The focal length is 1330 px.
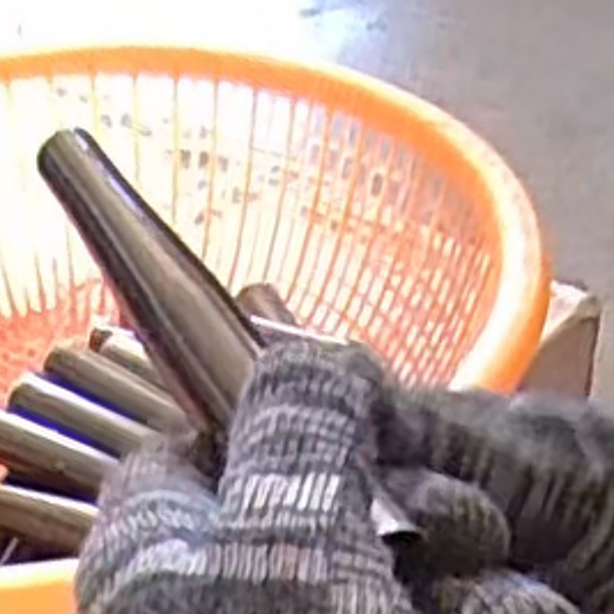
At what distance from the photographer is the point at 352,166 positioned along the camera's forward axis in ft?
2.203

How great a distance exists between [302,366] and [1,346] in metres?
0.481

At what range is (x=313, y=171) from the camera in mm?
690

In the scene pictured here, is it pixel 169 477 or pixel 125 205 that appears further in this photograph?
pixel 125 205

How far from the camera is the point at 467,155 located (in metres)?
0.607

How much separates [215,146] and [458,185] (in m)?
0.167

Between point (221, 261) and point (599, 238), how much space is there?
0.704 meters

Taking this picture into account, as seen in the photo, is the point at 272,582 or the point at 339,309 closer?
the point at 272,582

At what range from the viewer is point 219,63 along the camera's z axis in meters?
0.699

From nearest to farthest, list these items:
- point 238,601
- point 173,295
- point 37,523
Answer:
point 238,601 < point 173,295 < point 37,523

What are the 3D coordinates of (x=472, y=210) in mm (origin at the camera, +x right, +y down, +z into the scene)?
(70, -41, 590)

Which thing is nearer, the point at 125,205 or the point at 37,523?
the point at 125,205

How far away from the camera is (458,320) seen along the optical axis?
596 millimetres

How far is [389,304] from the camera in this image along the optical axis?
0.660m

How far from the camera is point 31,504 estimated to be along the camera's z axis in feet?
1.760

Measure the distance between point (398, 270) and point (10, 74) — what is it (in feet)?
0.770

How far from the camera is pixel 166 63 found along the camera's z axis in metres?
0.714

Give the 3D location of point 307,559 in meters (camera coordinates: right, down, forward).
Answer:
(0.000, 0.037, 0.197)

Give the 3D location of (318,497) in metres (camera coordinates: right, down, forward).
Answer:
(0.002, 0.030, 0.209)

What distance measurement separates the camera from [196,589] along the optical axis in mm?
195

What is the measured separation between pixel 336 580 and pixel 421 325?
1.445 feet

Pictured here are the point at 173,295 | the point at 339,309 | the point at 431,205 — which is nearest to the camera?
the point at 173,295

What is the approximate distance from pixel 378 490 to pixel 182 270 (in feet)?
0.251
